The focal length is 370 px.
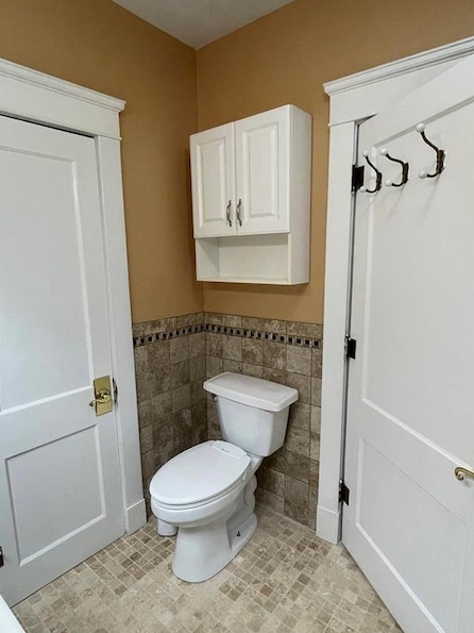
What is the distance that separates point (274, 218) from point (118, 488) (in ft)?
4.92

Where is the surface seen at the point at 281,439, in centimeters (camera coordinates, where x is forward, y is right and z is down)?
(183, 22, 61)

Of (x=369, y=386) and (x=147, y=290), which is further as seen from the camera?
(x=147, y=290)

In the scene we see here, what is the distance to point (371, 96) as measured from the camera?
1.43 m

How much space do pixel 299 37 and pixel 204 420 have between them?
202 cm

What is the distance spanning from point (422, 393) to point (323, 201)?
2.94ft

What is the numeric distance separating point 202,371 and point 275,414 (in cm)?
62

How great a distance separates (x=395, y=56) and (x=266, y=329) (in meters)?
1.24

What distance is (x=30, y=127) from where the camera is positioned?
139cm

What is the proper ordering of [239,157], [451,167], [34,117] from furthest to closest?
[239,157]
[34,117]
[451,167]

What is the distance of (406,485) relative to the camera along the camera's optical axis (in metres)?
1.30

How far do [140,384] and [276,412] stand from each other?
697 mm

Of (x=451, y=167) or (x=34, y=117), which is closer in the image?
(x=451, y=167)

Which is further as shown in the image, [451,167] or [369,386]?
[369,386]

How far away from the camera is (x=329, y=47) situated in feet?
5.07

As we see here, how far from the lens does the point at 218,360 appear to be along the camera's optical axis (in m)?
2.16

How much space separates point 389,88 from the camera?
1387mm

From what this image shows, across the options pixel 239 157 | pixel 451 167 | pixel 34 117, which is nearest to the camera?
pixel 451 167

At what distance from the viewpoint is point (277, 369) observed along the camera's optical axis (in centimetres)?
190

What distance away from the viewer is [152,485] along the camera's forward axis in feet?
5.13

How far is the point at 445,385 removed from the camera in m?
1.10

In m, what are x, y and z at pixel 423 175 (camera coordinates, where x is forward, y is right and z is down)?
(1.12, 0.56, -0.42)

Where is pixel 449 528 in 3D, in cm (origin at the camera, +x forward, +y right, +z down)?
(112, 64, 64)
